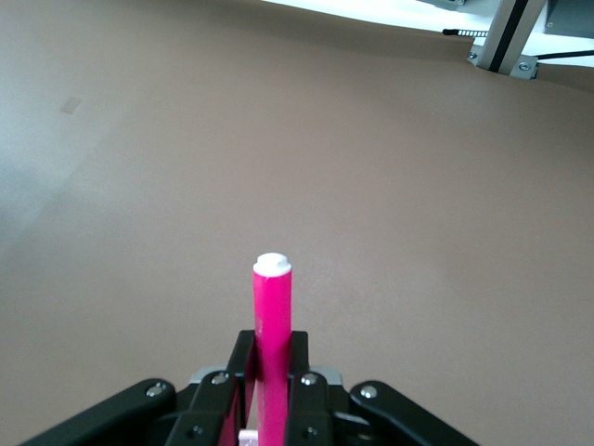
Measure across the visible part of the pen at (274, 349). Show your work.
Actual size ~ 1.3 cm
Edge pixels: (256, 349), (290, 349)
Size in pixels = 290 - 256 = 34 px
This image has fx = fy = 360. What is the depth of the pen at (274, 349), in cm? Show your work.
Depth = focal length * actual size / size in pixels = 360 * 1.3 / 34 = 13.8 cm
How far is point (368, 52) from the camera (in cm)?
47.5
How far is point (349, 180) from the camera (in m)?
0.40
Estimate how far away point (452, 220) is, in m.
0.36
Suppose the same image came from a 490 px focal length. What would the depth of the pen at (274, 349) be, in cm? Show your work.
Depth = focal length * actual size / size in pixels = 490 * 1.3 / 34 = 18.7 cm
